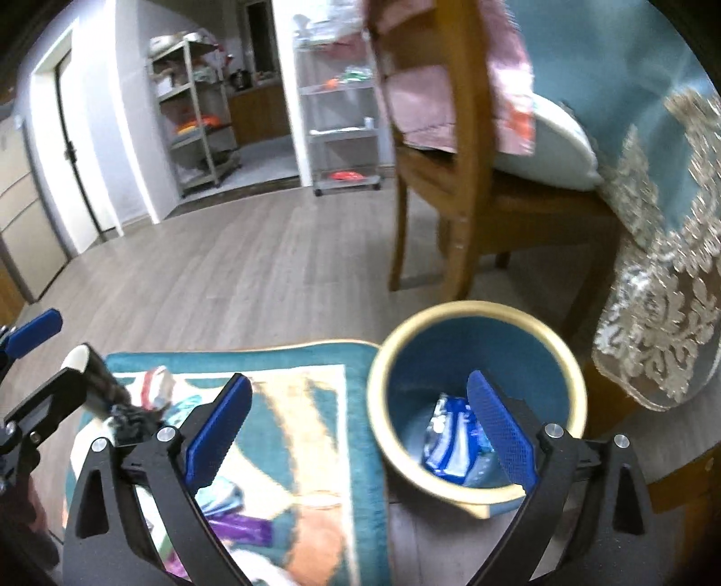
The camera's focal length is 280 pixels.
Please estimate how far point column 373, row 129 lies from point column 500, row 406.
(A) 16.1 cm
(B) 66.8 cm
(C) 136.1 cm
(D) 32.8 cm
C
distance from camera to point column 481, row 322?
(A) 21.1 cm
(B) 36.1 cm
B
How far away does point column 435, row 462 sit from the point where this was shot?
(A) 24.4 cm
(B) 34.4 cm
B
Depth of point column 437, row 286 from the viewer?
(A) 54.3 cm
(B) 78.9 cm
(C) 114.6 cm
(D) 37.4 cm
B
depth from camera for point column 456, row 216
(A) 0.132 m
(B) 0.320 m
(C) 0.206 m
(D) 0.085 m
B
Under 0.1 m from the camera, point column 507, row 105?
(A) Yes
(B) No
B
